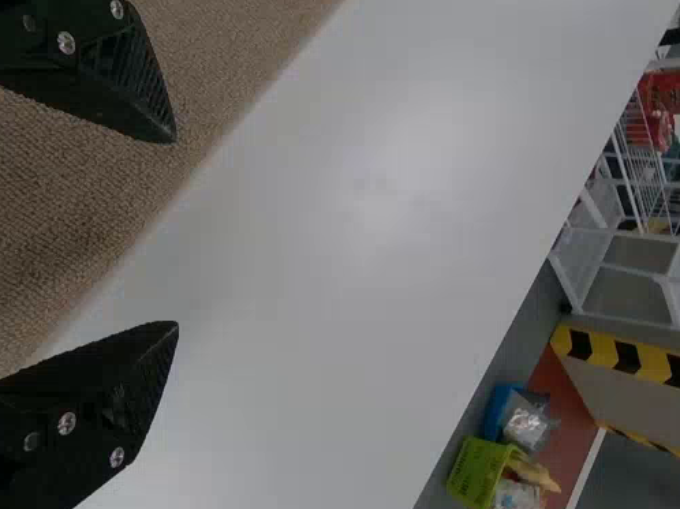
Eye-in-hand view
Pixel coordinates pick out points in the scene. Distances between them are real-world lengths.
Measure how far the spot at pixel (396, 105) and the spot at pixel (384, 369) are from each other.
My estimate is 17.6 cm.
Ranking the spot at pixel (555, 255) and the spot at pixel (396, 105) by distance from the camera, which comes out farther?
The spot at pixel (555, 255).
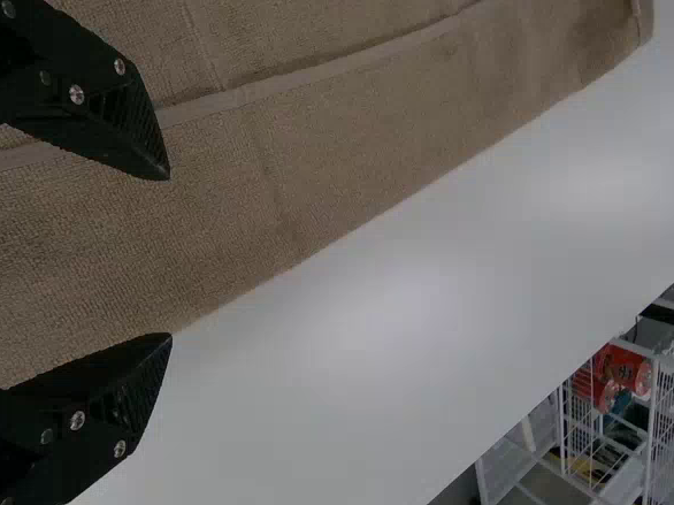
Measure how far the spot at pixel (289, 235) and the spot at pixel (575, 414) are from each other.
My estimate is 175.3 cm.
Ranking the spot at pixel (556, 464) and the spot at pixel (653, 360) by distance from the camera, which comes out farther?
The spot at pixel (556, 464).
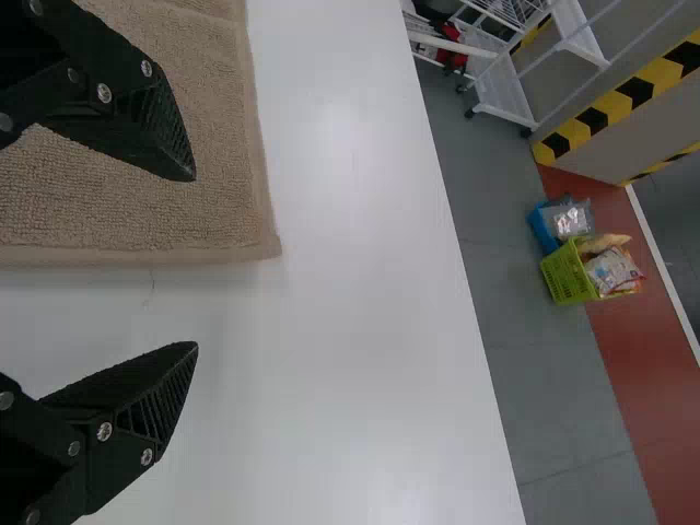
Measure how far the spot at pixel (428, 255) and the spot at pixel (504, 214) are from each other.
My estimate is 162.0 cm.
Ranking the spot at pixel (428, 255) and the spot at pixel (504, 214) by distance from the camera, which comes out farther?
The spot at pixel (504, 214).
